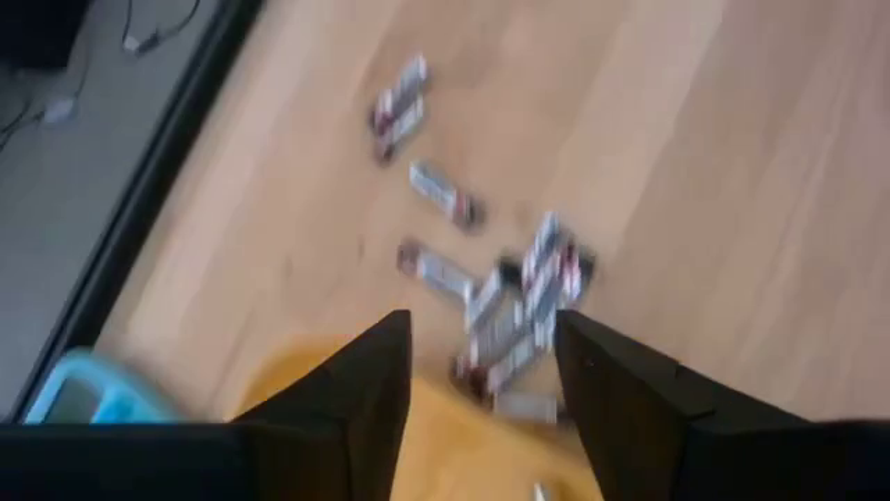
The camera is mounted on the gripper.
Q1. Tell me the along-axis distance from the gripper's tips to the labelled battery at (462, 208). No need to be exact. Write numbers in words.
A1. one hundred sixty millimetres

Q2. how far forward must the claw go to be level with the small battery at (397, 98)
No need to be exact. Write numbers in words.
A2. two hundred ten millimetres

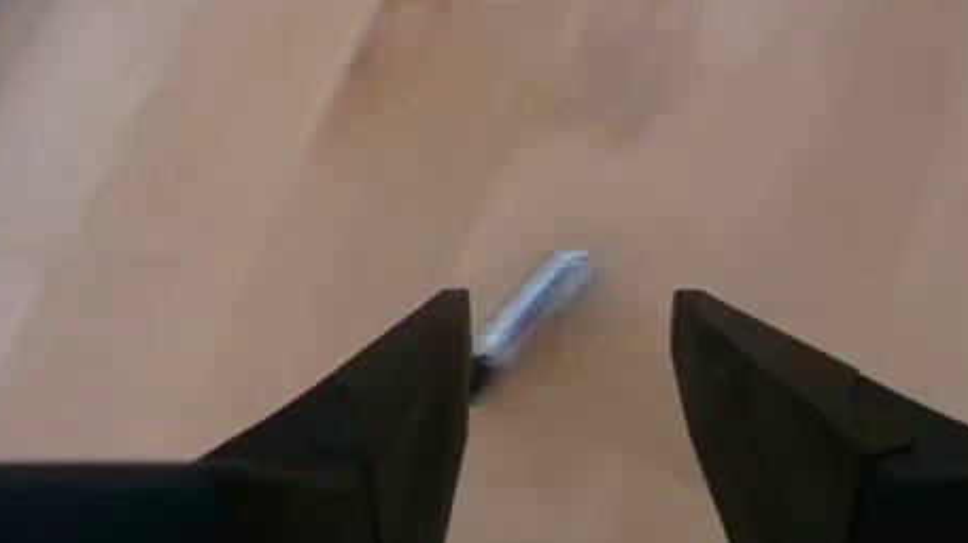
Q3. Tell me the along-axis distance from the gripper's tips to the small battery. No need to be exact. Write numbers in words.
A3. fifty-two millimetres

